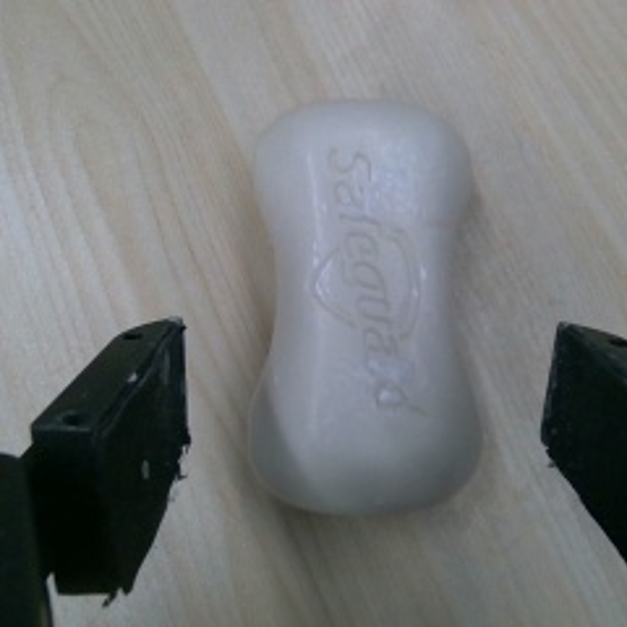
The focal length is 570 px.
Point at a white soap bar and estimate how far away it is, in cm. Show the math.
Location: (367, 437)
Edges: (367, 103), (367, 513)
Span in the image = 513 - 103 = 410 px
Actual span ≈ 8.8 cm
Depth = focal length · actual span / span in the image = 570 · 8.8 / 410 = 12.2 cm
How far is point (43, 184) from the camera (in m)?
0.15
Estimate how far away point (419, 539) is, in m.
0.14
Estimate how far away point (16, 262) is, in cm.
14.6
